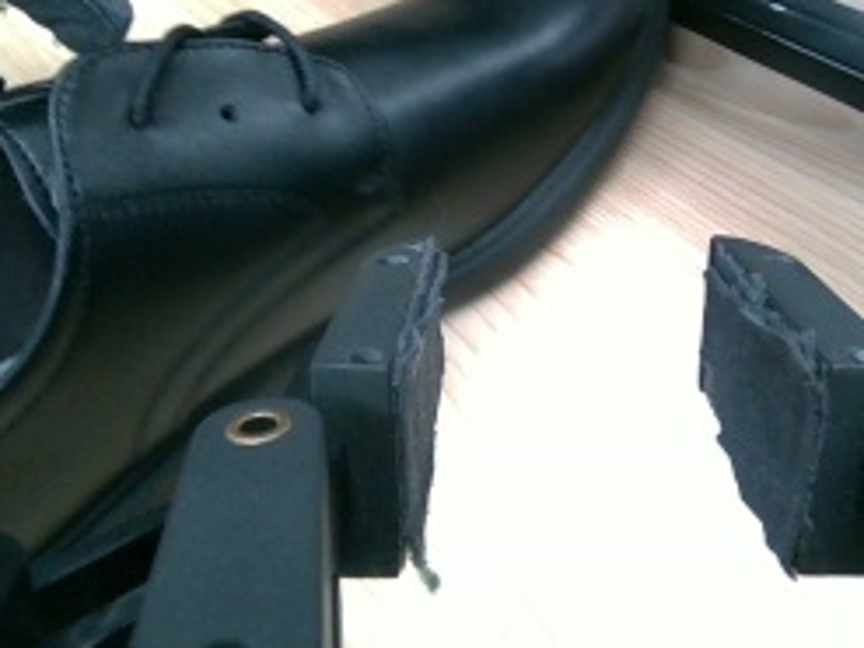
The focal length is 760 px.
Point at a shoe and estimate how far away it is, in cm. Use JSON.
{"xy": [124, 232], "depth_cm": 14.2}
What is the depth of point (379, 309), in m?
0.083
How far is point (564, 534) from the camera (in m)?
0.184
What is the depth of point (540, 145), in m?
0.215
